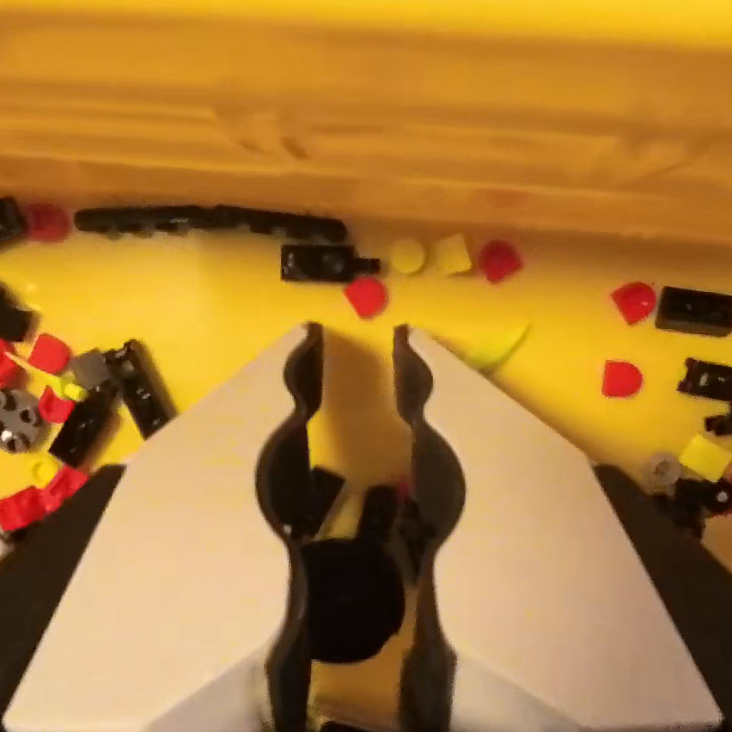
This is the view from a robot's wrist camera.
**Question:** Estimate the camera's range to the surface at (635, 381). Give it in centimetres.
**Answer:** Approx. 15.5 centimetres

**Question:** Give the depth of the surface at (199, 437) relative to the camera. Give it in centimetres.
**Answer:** Approx. 10.0 centimetres

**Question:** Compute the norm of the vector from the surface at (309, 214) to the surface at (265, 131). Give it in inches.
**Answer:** Approx. 2.4 inches

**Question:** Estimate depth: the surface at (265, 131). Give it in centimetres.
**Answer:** Approx. 8.8 centimetres

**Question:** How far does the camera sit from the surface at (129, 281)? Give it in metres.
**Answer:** Approx. 0.159 metres

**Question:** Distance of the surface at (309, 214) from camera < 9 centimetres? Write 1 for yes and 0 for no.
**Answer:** 0

